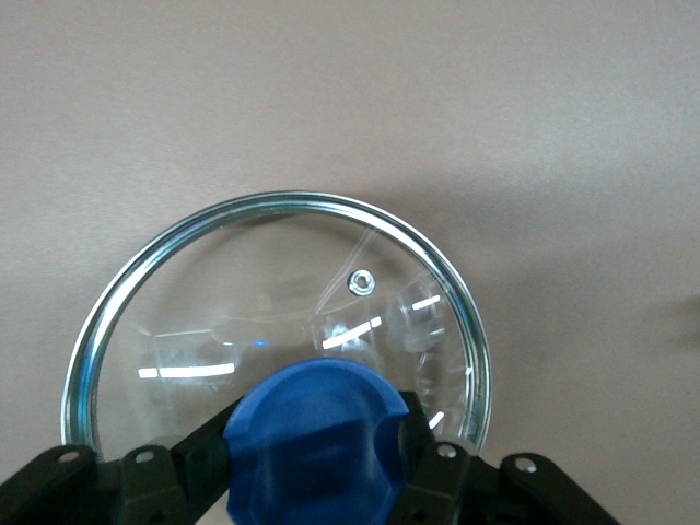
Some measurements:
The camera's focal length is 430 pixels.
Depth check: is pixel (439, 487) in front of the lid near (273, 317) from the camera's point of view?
yes
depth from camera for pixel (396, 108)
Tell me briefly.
About 7.9 in from the camera.
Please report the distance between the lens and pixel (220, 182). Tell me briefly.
It's roughly 7.7 in from the lens.
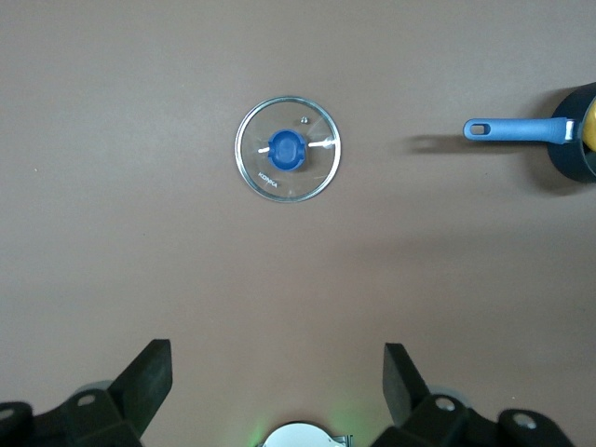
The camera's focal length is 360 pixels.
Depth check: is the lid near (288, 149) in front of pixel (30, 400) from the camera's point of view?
yes
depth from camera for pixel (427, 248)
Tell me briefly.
About 24.7 in from the camera.
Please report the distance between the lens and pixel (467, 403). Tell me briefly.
It's roughly 26.9 in from the lens.
